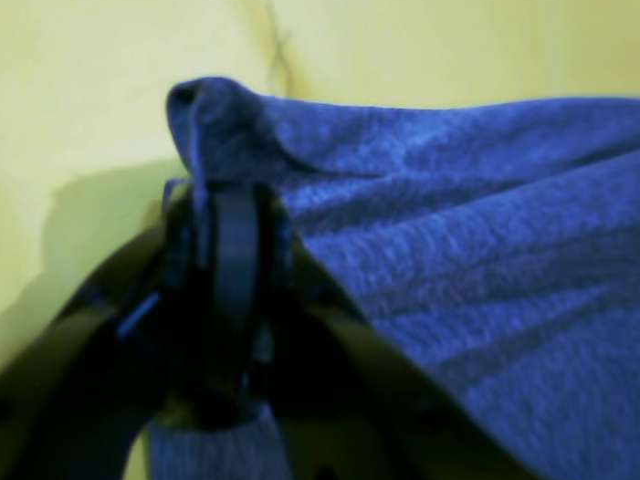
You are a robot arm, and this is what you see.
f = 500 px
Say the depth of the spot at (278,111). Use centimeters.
~15.4 cm

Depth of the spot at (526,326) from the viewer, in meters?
~0.219 m

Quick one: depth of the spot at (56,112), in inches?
~5.1 in

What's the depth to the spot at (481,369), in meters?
~0.206 m

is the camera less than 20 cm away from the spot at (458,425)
Yes

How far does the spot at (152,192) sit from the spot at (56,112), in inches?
~1.4 in

